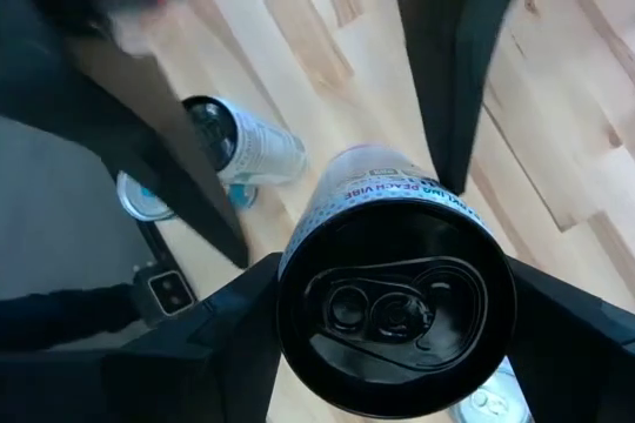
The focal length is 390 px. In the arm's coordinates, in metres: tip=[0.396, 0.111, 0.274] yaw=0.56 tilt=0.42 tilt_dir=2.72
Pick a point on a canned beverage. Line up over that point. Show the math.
Canned beverage: pixel (388, 293)
Going straight down, the gripper lands at: (400, 274)
Error right in the picture: about 0.001 m
Error up in the picture: about -0.001 m
Picture right, in the arm's axes = (cos(yaw), sin(yaw)) = (cos(0.56), sin(0.56)) = (0.847, 0.531)
Picture up, in the arm's axes = (-sin(yaw), cos(yaw)) = (-0.531, 0.847)
Move = error right * picture right + error up * picture up = 0.001 * (0.847, 0.531) + (-0.001) * (-0.531, 0.847) = (0.001, 0.000) m
New position = tip + move = (0.396, 0.111) + (0.001, 0.000) = (0.397, 0.111) m
Length of the move = sqrt(0.001^2 + 0.000^2) = 0.001 m
Already lined up (within 0.02 m)? 0.001 < 0.02, so yes
